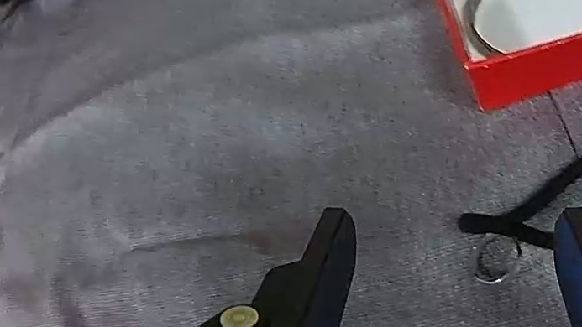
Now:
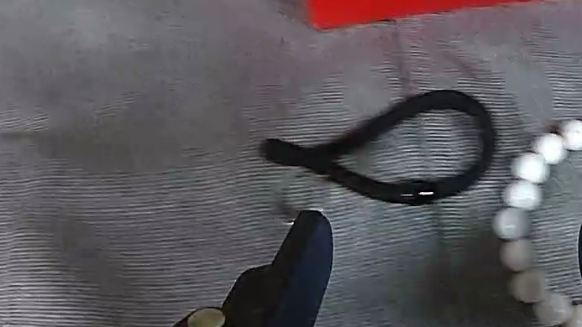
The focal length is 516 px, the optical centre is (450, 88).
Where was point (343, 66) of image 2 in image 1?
[515, 140]
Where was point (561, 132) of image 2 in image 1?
out of view
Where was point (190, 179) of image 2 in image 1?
[395, 256]
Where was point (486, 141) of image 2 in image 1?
out of view
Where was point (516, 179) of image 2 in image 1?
out of view
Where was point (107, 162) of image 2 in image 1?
hidden
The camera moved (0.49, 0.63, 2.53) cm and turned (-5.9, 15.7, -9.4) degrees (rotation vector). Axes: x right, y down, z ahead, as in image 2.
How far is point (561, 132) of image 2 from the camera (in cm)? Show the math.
Same point in image 1: out of view, so can't triangulate
Estimated depth ≈ 15.8 cm
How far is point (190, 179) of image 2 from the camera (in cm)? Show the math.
Same point in image 1: (395, 256)
Lens distortion: too large to triangulate
Estimated depth ≈ 14.3 cm
